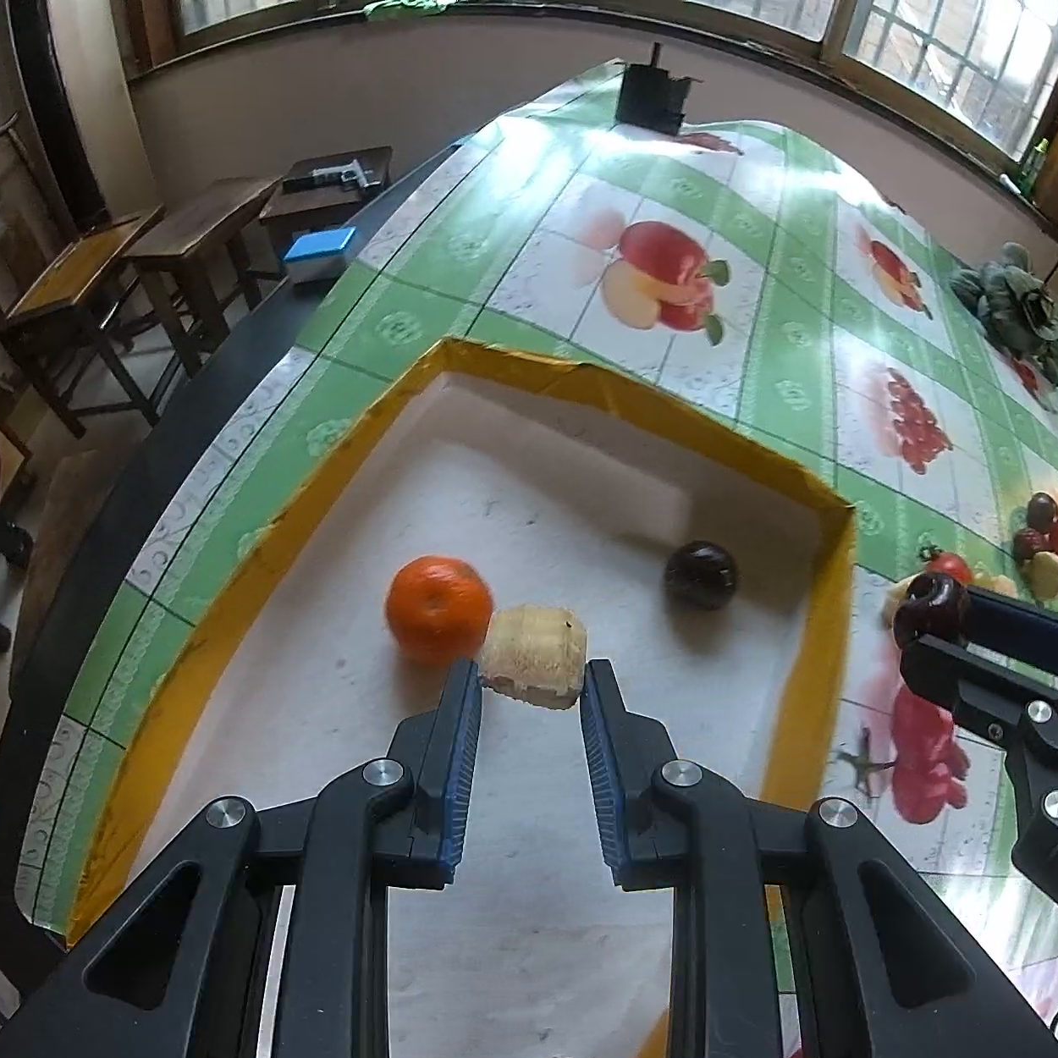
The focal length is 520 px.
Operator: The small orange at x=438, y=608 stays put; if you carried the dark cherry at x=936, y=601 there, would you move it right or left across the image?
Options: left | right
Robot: left
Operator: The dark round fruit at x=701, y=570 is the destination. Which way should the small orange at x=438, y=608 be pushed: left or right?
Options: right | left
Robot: right
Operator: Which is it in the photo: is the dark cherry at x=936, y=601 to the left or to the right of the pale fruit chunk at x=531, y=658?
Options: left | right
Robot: right
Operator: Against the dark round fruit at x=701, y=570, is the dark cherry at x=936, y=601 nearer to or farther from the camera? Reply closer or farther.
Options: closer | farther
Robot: closer
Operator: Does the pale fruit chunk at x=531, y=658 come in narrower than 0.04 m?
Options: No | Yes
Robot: Yes
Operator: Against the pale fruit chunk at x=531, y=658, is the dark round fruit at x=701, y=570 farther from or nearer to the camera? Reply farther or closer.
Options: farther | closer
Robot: farther
